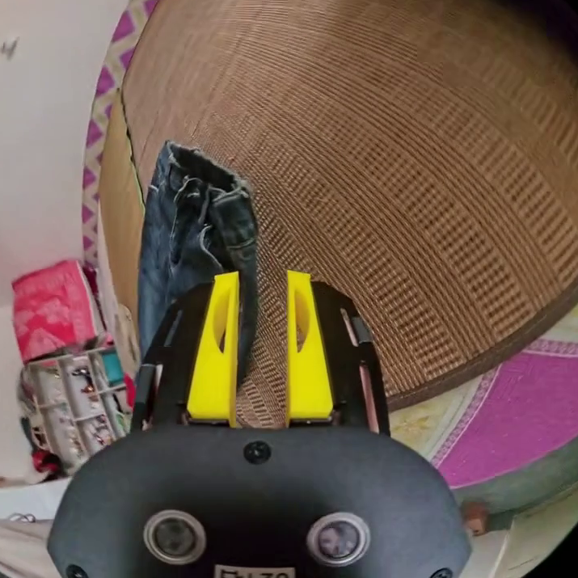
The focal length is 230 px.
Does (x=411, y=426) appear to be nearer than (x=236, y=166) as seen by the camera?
Yes

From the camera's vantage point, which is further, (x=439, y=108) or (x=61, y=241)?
(x=61, y=241)

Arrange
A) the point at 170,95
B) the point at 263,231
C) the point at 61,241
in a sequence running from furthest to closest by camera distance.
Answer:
the point at 61,241
the point at 170,95
the point at 263,231

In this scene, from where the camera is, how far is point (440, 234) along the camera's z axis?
0.16m

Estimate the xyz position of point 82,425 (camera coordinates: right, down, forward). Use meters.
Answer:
(-2.238, 1.576, 1.653)

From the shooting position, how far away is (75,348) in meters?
1.84

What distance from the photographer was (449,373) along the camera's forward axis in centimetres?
17.6

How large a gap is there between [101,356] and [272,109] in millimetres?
3108

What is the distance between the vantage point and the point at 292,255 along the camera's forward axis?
0.866ft

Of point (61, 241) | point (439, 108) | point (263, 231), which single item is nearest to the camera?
point (439, 108)

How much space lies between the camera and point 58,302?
1.75 meters

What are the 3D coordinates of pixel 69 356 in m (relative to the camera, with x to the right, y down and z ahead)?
(-2.481, 0.824, 1.835)

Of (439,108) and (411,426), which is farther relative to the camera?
(411,426)

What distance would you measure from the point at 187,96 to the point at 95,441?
3.17m

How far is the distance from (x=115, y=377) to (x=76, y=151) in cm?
242.3

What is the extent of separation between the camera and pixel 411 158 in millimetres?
162

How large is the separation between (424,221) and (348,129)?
0.370 ft

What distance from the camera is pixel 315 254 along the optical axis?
244mm

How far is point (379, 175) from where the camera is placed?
183 millimetres

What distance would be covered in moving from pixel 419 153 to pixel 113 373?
10.376 ft

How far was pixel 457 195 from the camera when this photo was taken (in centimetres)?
14.8

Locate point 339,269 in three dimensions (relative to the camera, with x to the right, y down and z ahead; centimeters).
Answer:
(5.0, -1.9, 22.9)

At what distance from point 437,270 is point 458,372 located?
0.09 meters
